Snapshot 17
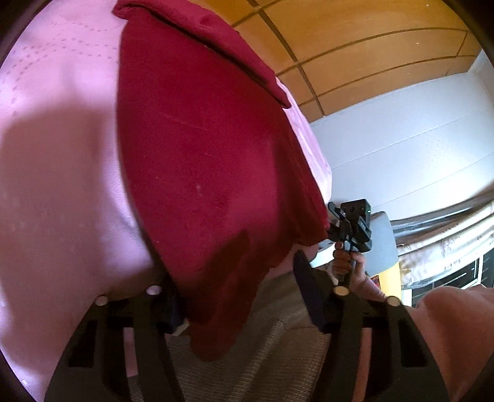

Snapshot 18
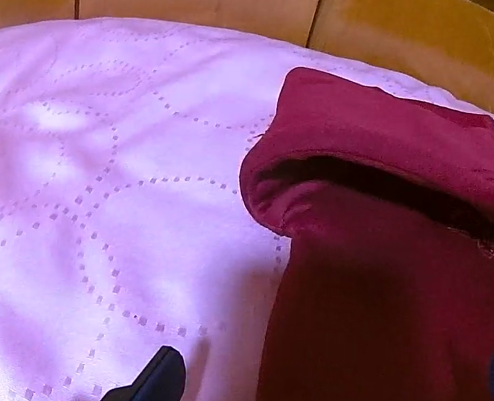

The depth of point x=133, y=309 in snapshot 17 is 64 mm.
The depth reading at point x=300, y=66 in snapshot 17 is 672 mm.
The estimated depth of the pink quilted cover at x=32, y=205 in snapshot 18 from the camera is 176 mm.
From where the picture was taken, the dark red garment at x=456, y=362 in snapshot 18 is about 129 mm away.
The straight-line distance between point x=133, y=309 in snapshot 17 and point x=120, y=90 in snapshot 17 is 146 mm.
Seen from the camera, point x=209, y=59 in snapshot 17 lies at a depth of 203 mm.
